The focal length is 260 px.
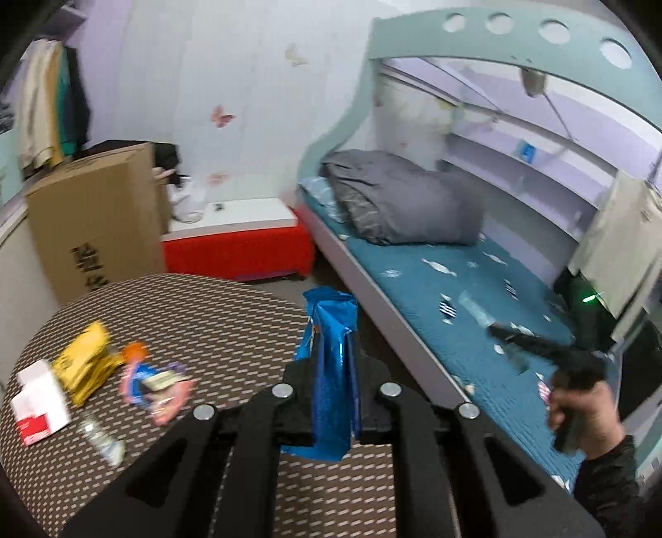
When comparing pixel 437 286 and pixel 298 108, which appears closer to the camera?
pixel 437 286

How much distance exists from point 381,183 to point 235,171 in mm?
801

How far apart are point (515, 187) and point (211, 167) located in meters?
1.850

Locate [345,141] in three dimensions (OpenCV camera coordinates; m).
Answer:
(0.076, -0.832, 1.419)

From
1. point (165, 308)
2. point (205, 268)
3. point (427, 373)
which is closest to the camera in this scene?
point (165, 308)

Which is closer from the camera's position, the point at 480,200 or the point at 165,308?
the point at 165,308

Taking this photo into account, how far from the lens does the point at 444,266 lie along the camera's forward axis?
1.113 metres

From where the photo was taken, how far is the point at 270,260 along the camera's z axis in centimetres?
130.5

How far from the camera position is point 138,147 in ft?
1.922

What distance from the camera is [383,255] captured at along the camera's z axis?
1073 mm

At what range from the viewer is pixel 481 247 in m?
1.411

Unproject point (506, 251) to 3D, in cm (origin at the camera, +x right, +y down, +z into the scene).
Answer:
(120.7, -16.6, 146.9)

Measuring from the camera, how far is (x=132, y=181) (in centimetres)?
50.7

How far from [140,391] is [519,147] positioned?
1.970 meters

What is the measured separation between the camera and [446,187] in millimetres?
1224

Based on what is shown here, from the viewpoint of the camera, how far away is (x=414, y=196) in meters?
1.115

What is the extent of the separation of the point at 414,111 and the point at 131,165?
171.5cm

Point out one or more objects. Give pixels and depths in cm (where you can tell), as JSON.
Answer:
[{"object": "yellow packet", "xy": [84, 364]}, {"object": "pink-and-blue wrapper", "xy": [154, 382], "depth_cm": 19.1}, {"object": "white-and-red box", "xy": [39, 401]}, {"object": "small clear wrapper", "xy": [101, 438]}, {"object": "blue snack bag", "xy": [331, 372]}]
